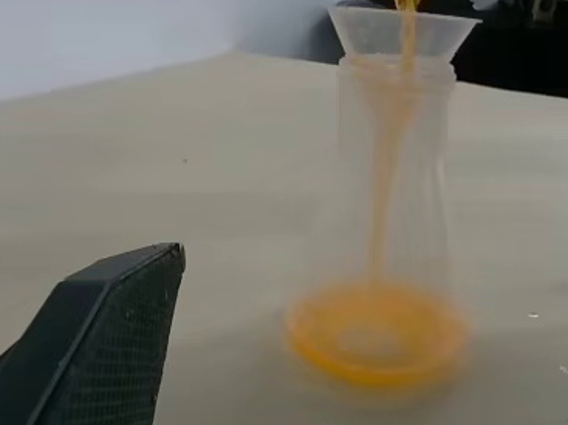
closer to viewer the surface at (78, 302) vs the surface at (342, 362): The surface at (78, 302).
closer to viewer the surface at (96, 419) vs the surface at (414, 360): The surface at (96, 419).
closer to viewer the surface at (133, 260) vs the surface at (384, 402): The surface at (133, 260).
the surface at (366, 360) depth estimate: 10.2 inches.
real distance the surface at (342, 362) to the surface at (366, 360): 0.4 inches.
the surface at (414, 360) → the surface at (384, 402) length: 1.2 inches.
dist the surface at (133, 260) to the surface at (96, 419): 1.1 inches.
